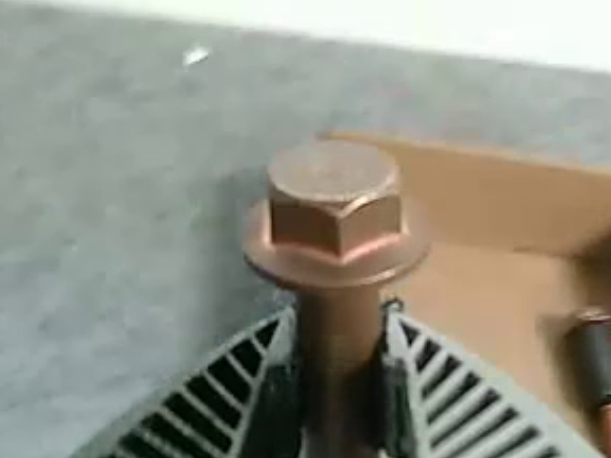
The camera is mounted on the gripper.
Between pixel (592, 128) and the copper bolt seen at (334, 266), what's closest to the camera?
the copper bolt seen at (334, 266)
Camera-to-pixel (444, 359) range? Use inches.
roughly 4.6 inches
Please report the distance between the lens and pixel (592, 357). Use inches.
roughly 14.5 inches
